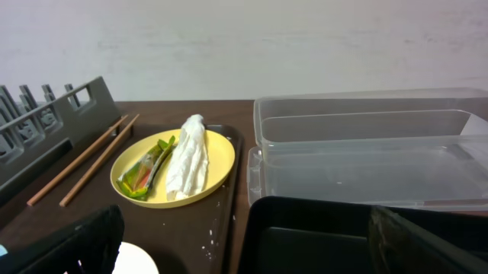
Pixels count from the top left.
Does the end effector need a leftward or rightward shift to align with the thin wooden chopstick @ (x=97, y=144)? Left
How much does the wrist need to advance for the fingertips to be even with the plate @ (x=221, y=152) (centimeters)? No need to be exact. ~28 cm
aim check on the plate @ (x=221, y=152), tolerance 5 cm No
